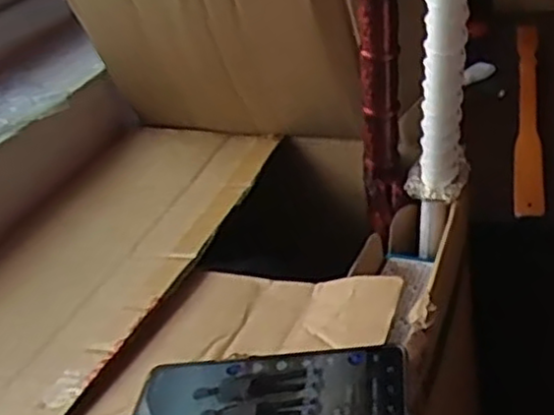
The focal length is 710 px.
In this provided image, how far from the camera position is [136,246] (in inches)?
24.83

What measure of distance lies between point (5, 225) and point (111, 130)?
148 mm

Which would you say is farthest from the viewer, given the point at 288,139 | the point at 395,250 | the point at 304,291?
the point at 288,139

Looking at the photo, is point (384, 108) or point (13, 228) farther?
point (13, 228)

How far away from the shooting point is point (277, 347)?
0.51 meters

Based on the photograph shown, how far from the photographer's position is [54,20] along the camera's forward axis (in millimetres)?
873

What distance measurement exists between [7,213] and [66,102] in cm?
12.3

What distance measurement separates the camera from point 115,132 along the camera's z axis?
77.8 centimetres

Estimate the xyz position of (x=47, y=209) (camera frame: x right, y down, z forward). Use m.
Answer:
(-0.200, 0.001, 0.704)

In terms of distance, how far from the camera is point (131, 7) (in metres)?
0.67

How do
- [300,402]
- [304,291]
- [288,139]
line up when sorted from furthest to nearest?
[288,139] → [304,291] → [300,402]

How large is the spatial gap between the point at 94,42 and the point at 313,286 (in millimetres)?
330

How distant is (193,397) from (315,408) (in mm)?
78

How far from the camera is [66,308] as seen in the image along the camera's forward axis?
0.57 metres

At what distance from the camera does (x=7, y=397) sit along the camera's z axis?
0.50 m

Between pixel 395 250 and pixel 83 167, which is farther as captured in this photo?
pixel 83 167

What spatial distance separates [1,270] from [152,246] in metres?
0.12

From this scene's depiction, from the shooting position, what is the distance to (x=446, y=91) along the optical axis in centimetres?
53.2

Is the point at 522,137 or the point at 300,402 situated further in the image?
the point at 522,137

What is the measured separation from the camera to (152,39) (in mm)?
695

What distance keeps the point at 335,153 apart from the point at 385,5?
0.22 metres

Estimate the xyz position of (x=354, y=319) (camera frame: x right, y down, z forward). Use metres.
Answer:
(0.056, 0.079, 0.507)

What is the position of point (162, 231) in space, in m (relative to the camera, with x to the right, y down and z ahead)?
(-0.092, 0.020, 0.644)
